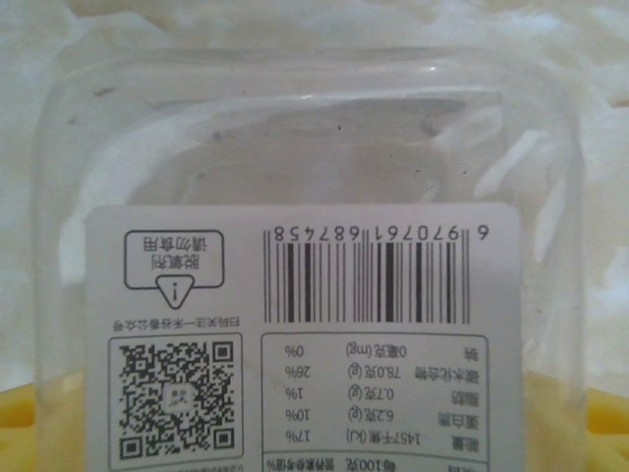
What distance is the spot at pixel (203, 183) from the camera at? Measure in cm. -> 10.9
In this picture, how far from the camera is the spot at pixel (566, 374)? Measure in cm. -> 10.5
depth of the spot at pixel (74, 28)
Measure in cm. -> 11.1
